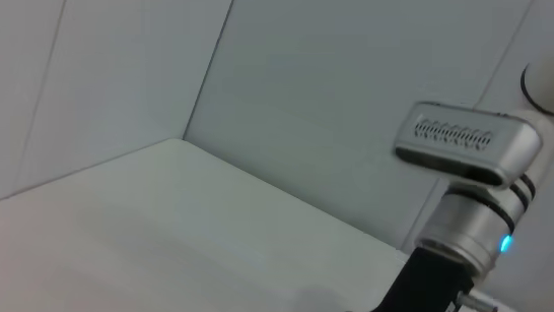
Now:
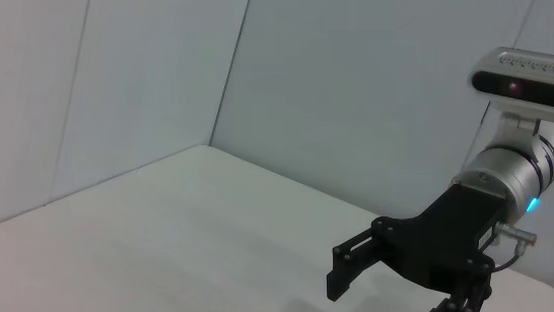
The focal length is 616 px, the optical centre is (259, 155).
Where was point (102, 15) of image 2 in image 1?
[82, 6]
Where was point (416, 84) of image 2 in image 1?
[397, 96]
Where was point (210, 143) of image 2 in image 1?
[184, 137]
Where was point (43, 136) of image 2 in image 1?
[9, 129]
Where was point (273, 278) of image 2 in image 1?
[239, 289]
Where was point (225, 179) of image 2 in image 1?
[197, 177]
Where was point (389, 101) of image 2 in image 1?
[368, 110]
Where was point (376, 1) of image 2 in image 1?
[365, 8]
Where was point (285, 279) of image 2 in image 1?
[251, 291]
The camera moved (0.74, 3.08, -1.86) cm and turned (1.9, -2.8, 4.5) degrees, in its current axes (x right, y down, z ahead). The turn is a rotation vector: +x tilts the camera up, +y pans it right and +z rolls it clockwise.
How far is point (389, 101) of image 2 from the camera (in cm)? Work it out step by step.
Same point in image 1: (368, 110)
Lens distortion: small
With the camera's turn undone = (368, 110) rotated by (-1.9, 2.8, -4.5) degrees = (396, 120)
Parallax in y = 120 − 101 = 19 px
Pixels from centre = 120 − 155 = -35 px
Depth = (focal length × move down − pixels from centre × move ahead) ÷ parallax = (616 × 3.08 − (-35) × (-1.86)) ÷ 19 = (1897.28 − 65.1) ÷ 19 = 1832.18 ÷ 19 = 96.4 cm
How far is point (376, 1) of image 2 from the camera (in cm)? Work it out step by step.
Same point in image 1: (365, 8)
Lens distortion: small
With the camera's turn undone = (365, 8) rotated by (-1.9, 2.8, -4.5) degrees = (384, 19)
Parallax in y = 19 − 1 = 18 px
Pixels from centre = 19 − 155 = -136 px
Depth = (focal length × move down − pixels from centre × move ahead) ÷ parallax = (616 × 3.08 − (-136) × (-1.86)) ÷ 18 = (1897.28 − 252.96) ÷ 18 = 1644.32 ÷ 18 = 91.4 cm
